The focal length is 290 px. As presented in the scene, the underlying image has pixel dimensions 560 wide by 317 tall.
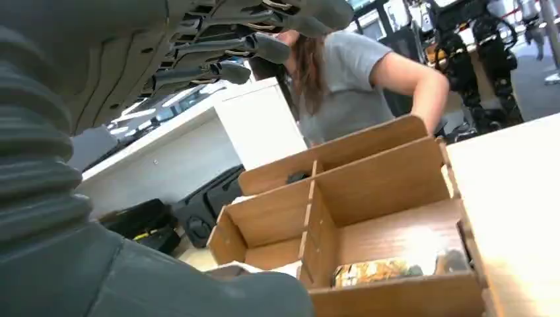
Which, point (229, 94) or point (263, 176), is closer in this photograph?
point (263, 176)

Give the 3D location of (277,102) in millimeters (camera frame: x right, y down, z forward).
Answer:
(-4, -119, 590)

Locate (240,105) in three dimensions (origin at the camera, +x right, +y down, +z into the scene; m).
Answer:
(-0.065, -0.091, 0.478)

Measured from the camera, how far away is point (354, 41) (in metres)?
0.679

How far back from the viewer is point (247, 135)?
47.8 centimetres

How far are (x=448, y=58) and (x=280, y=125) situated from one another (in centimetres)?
104.1

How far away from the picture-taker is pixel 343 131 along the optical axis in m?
0.737

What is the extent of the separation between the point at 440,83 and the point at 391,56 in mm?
123

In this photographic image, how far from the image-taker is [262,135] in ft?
1.697

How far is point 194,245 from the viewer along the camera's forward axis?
58.9 centimetres

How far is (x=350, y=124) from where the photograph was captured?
730 millimetres

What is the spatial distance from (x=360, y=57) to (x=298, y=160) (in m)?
0.463

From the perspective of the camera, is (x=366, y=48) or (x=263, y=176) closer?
(x=263, y=176)

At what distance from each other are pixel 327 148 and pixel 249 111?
9.21 inches

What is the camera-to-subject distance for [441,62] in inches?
49.51

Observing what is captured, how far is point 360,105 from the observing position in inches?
28.27

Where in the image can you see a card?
(377, 271)
